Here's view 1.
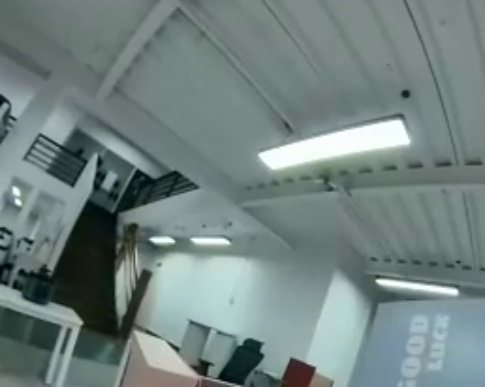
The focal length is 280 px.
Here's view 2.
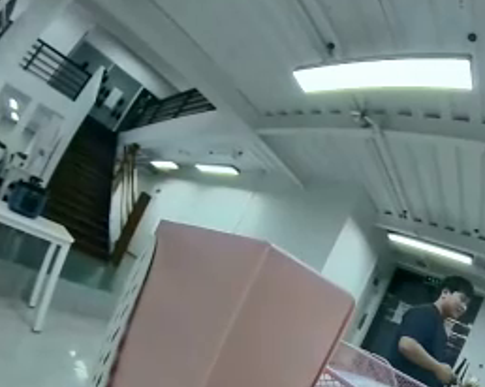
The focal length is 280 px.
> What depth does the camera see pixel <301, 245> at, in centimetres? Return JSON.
{"result_cm": 374}
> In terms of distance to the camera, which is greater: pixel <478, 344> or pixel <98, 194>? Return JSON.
{"result": "pixel <98, 194>"}
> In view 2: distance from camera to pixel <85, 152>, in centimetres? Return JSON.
{"result_cm": 583}
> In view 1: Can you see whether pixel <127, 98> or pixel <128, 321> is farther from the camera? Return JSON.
{"result": "pixel <128, 321>"}
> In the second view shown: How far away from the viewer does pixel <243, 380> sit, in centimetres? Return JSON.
{"result_cm": 9}
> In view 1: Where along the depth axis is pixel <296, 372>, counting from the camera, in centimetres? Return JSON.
{"result_cm": 292}
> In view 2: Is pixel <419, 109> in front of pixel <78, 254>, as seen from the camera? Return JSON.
{"result": true}
